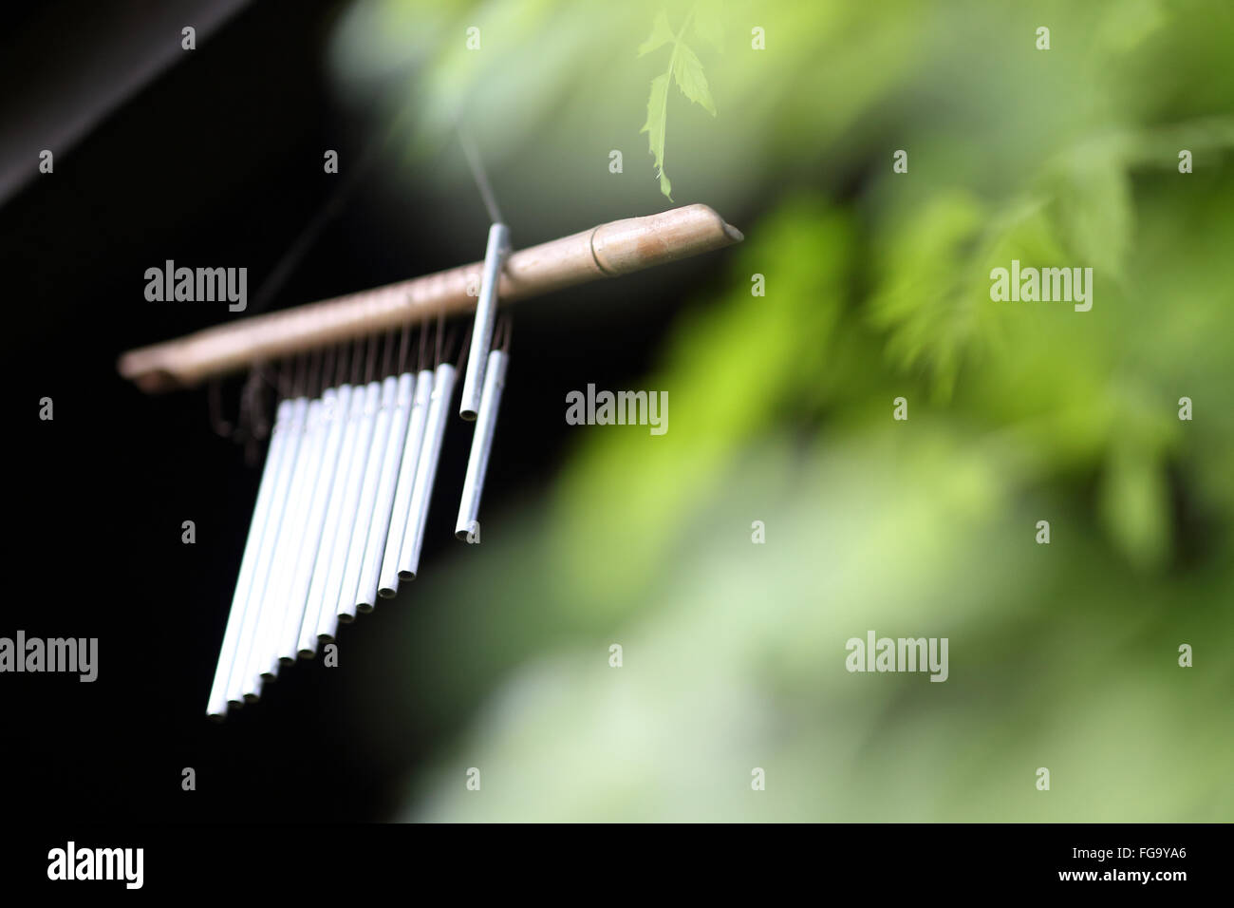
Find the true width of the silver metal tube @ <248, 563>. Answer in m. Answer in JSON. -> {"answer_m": 0.007}
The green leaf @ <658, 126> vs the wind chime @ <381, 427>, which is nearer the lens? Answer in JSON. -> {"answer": "green leaf"}
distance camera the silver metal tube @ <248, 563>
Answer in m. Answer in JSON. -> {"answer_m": 0.785}
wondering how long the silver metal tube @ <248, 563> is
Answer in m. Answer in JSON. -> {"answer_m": 0.138}
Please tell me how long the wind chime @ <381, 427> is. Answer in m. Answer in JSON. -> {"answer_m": 0.291}
